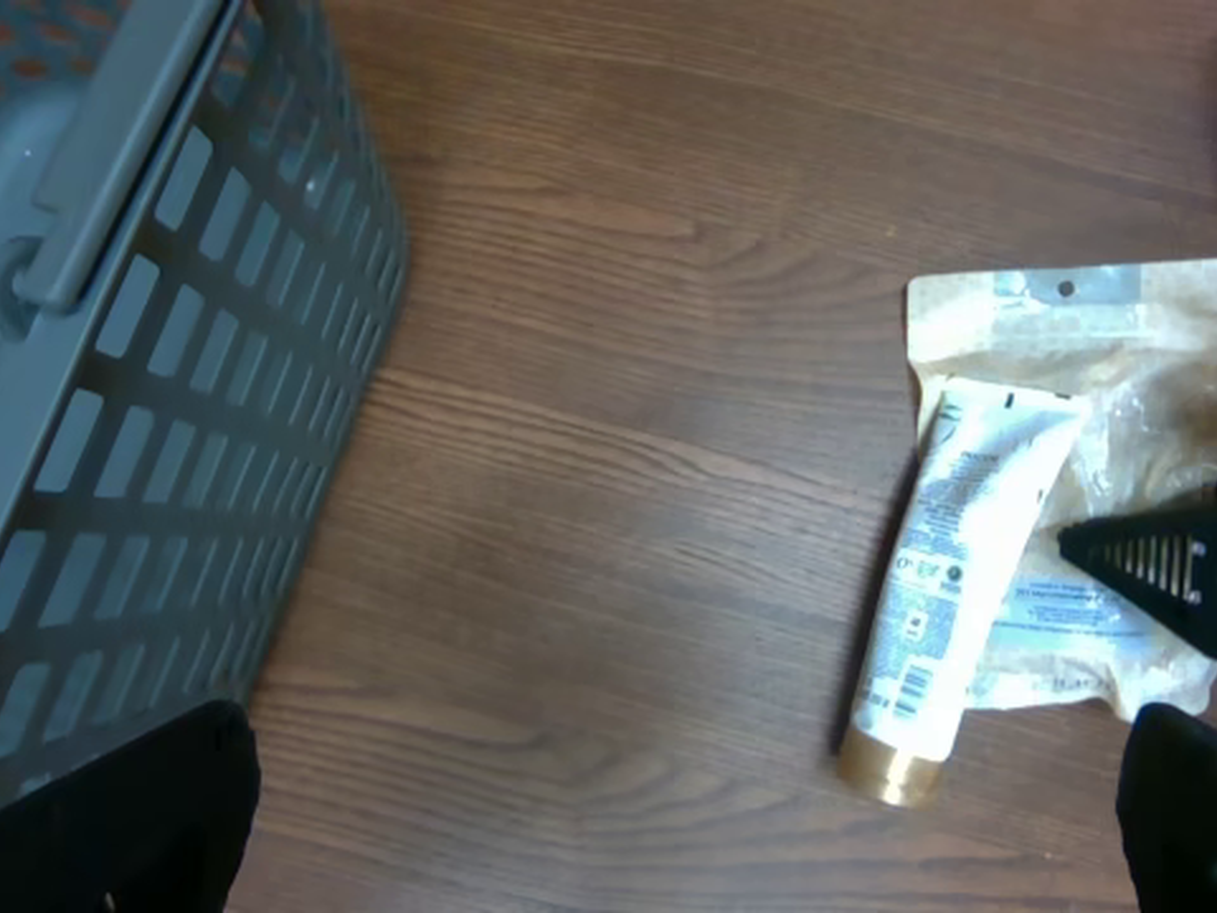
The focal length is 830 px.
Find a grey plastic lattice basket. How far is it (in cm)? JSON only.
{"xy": [135, 219], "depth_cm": 19.0}
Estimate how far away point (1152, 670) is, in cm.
41.2
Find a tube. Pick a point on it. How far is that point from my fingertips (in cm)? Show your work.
Where the fingertips would meet: pixel (670, 750), depth ≈ 9.5 cm
Tube: pixel (1005, 432), depth ≈ 41.6 cm
Forward = object depth - fingertip depth = 41.6 - 9.5 = 32.1 cm
Right of the fingertips ≈ 16.6 cm
Down from the fingertips ≈ -4.7 cm
Total distance = √(forward² + right² + down²) = √(32.1² + 16.6² + (-4.7)²) = 36.4 cm
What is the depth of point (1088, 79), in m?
0.479
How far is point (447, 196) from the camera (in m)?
0.461
